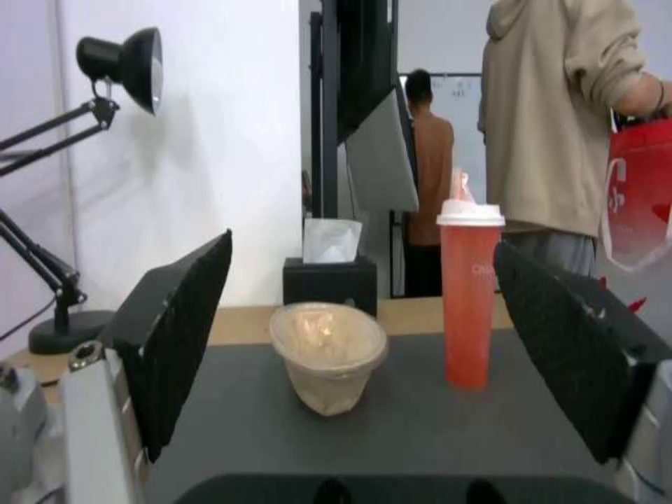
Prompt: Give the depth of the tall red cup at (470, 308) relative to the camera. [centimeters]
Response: 44.2 centimeters.

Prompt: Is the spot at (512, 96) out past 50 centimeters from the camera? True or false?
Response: True.

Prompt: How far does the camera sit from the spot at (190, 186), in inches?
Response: 31.8 inches.

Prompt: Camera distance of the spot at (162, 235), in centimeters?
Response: 80.6 centimeters.

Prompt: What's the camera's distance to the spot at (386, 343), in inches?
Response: 16.3 inches.

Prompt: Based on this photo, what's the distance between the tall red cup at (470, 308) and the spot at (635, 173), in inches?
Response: 12.6 inches.

